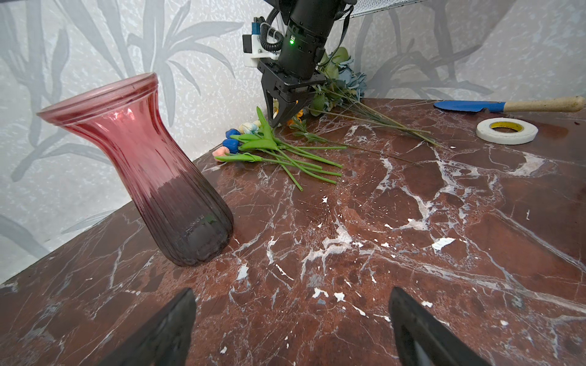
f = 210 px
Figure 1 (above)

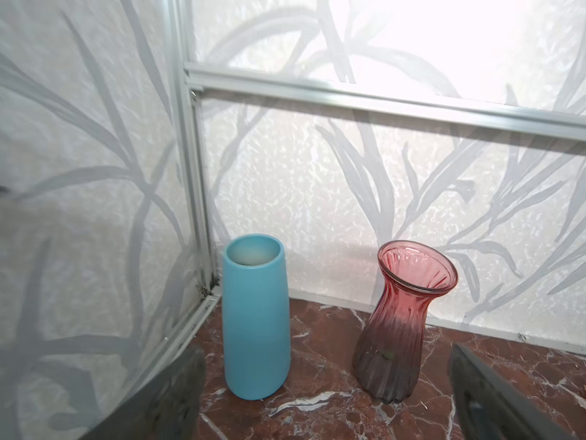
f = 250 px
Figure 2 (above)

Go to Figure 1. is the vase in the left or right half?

Left

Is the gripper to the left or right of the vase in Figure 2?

Left

